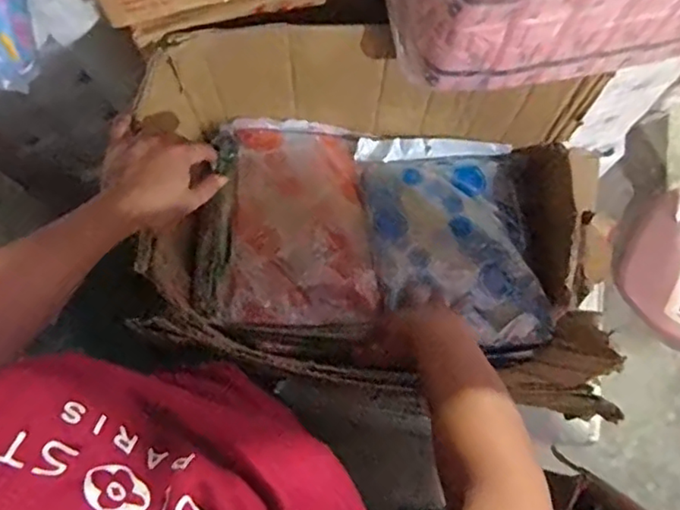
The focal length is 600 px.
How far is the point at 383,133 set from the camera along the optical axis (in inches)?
32.70

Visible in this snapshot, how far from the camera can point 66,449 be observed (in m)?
0.28

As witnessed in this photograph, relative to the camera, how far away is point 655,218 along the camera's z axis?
1543mm

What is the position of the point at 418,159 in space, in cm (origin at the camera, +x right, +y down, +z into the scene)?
(10.9, -13.2, 84.0)

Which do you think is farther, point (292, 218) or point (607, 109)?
point (607, 109)

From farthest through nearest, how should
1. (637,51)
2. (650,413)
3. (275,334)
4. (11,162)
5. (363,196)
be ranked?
(650,413) > (11,162) > (363,196) > (275,334) > (637,51)

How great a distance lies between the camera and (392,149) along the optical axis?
837mm

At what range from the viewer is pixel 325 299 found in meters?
0.75

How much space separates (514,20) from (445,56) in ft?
0.22

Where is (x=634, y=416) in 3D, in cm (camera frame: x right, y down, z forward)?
(69.9, 38.2, 143.3)

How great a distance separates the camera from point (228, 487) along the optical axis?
11.34 inches

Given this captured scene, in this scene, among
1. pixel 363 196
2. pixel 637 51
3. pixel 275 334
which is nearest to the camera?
pixel 637 51

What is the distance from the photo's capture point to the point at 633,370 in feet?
4.89

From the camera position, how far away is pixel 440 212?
0.80m

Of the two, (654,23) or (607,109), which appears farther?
(607,109)

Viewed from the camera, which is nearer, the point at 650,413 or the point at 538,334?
the point at 538,334

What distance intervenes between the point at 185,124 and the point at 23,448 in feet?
1.75

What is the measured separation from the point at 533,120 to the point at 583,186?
0.350 ft

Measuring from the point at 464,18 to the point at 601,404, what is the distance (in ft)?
1.17

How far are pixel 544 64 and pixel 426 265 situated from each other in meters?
0.29

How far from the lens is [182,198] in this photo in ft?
1.87

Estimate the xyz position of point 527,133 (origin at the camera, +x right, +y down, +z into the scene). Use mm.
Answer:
(237, -154, 766)

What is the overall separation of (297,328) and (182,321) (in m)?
0.19
